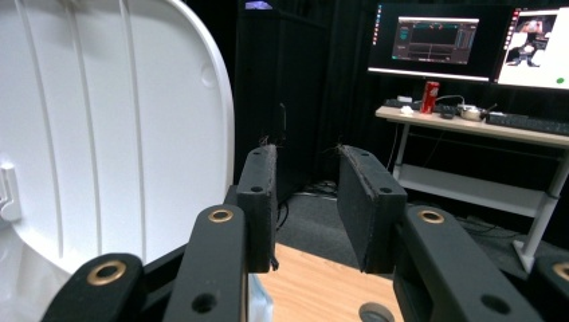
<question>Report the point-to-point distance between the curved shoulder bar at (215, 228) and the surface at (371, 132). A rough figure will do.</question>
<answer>Not in frame</answer>
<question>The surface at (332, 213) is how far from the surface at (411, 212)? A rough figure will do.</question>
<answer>1843 mm</answer>
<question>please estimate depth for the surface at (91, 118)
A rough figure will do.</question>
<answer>156 mm</answer>
